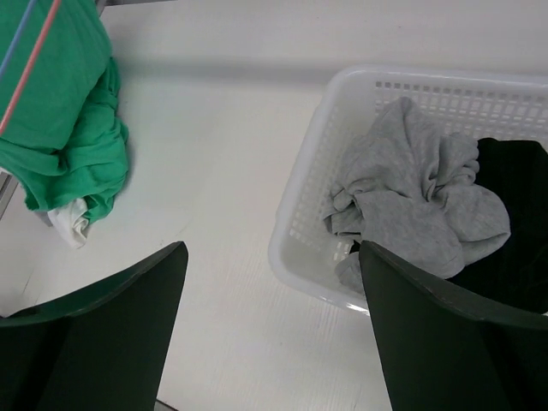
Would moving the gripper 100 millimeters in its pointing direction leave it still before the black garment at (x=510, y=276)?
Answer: nope
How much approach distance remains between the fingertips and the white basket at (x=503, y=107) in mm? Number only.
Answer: 223
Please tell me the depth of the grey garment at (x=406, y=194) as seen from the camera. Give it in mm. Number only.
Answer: 315
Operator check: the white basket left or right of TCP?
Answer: right
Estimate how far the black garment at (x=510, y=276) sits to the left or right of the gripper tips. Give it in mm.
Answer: 206 right
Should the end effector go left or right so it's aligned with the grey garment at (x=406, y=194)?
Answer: right
